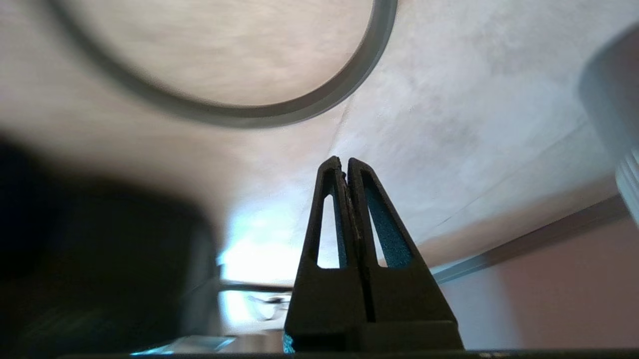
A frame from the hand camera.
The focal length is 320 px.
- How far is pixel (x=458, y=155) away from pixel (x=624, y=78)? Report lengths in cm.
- Around 19.7 cm.
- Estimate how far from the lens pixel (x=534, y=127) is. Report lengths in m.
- Pixel (x=534, y=127) sits about 0.397 m away.
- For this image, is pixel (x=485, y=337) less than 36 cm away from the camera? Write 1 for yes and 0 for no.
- 0
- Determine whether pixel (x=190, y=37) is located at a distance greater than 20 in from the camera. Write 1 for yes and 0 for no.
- 0
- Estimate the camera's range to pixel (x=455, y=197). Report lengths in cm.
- Pixel (x=455, y=197) sits about 57.4 cm away.
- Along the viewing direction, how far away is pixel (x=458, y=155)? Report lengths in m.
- 0.450 m or so.
